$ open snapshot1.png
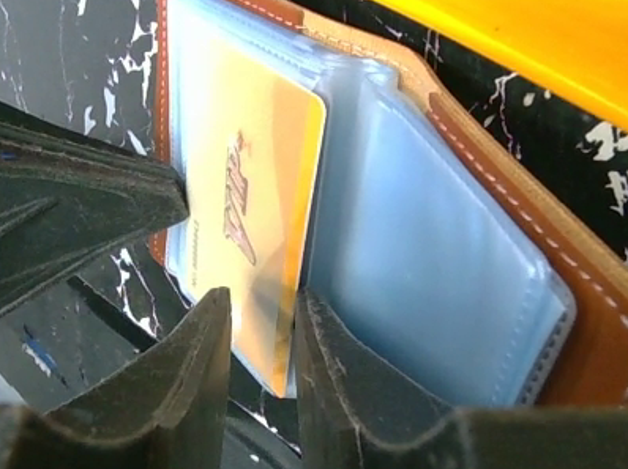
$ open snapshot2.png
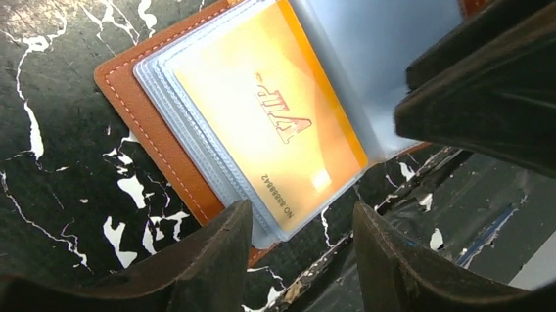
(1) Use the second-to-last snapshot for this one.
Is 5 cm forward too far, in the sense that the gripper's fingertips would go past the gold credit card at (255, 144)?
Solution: yes
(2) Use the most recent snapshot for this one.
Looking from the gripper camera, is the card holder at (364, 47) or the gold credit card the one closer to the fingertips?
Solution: the gold credit card
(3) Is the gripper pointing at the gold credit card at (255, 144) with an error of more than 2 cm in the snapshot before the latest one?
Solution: yes
